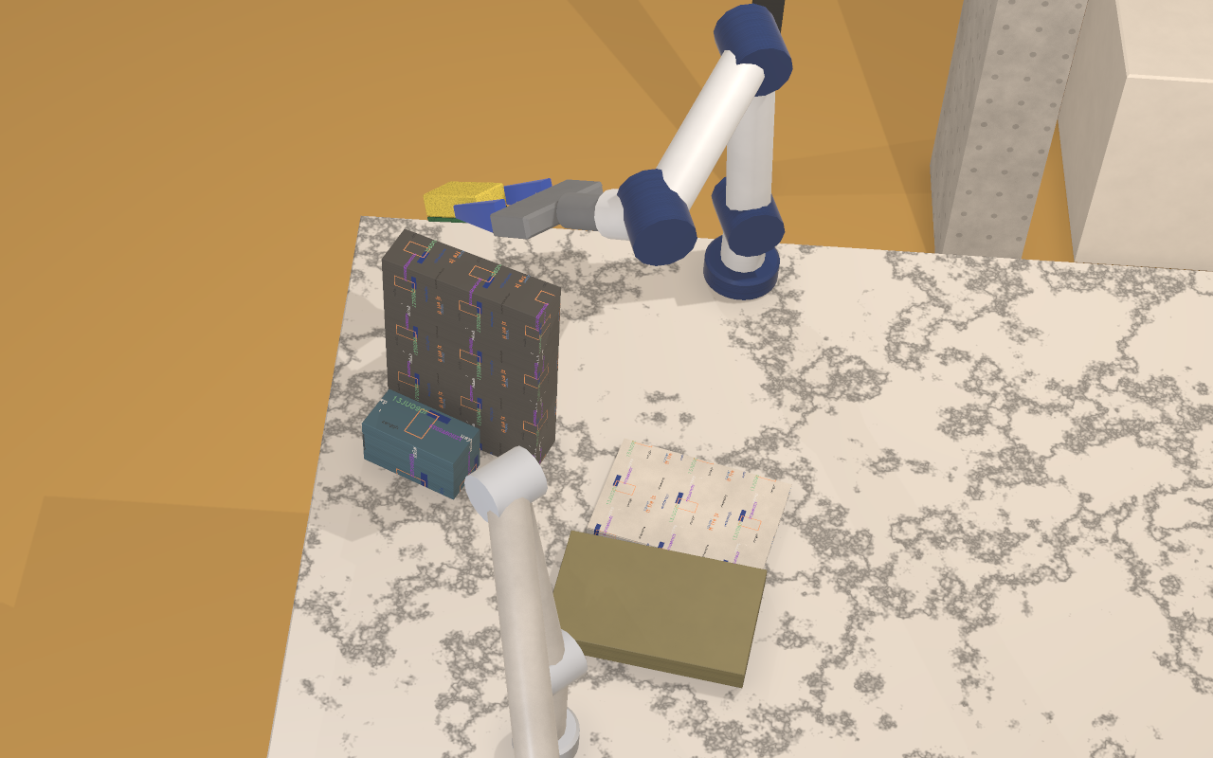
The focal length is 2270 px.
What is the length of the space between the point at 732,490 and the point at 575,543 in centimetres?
21.6

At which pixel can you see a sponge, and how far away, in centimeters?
(459, 195), 278.1 centimeters

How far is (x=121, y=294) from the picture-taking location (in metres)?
3.849

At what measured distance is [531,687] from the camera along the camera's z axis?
2.209 meters

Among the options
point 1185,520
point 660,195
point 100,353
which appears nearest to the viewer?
point 660,195

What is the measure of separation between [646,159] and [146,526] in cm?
116.6

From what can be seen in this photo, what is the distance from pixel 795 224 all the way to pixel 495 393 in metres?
1.422

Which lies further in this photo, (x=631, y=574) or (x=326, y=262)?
(x=326, y=262)

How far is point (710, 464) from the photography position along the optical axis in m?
2.797

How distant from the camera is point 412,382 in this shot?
2773 millimetres

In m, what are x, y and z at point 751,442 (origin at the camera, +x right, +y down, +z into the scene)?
(0.181, 0.079, 2.836)

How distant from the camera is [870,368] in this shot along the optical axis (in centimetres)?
292.5

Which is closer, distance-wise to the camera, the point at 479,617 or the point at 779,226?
the point at 479,617

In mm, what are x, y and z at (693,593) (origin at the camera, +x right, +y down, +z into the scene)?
(101, 250, 2646)

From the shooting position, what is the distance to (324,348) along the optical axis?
3.788 m

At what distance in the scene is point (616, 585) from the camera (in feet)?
8.693

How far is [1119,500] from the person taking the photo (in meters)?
2.799

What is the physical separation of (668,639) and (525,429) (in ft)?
1.054

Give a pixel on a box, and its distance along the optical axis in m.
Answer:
(473, 341), 2.662 m
